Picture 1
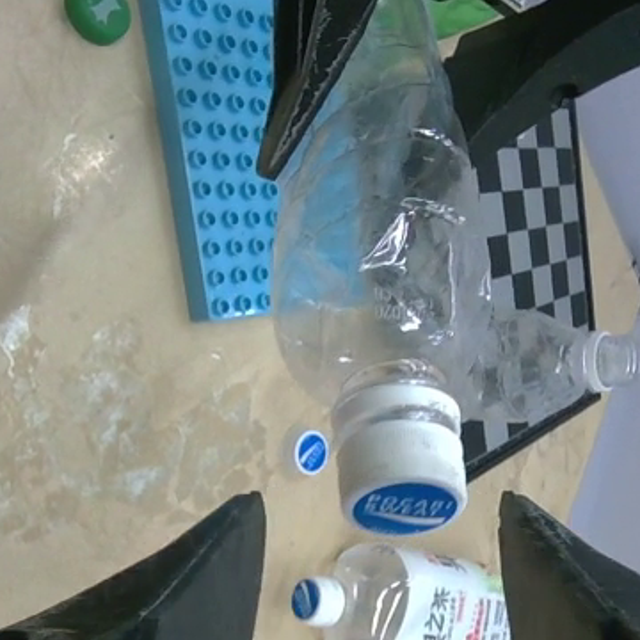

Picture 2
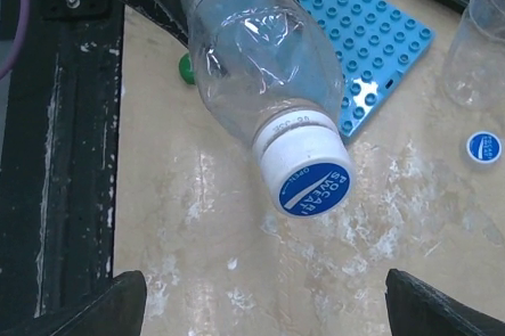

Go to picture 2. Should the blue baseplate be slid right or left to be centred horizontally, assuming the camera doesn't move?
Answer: Left.
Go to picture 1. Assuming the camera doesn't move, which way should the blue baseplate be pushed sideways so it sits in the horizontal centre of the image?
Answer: Right.
